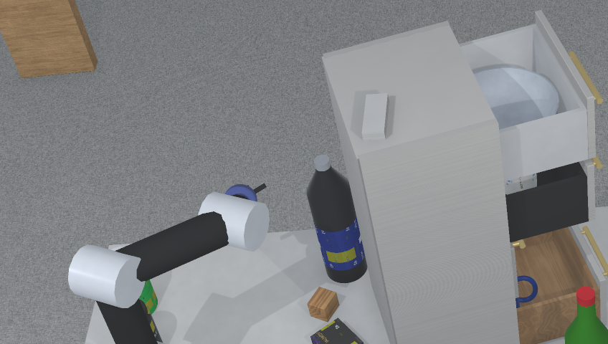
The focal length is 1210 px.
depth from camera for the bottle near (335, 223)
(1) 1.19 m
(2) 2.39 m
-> 2
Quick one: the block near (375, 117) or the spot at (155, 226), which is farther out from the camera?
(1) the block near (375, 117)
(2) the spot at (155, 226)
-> 2
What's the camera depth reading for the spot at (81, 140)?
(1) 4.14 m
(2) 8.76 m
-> 1
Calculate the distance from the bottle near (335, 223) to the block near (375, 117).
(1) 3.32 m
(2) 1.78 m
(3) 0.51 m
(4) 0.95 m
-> 3
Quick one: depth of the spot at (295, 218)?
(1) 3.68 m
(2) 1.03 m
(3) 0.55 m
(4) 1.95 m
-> 1
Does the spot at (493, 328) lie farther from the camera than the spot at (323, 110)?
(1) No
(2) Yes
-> 1
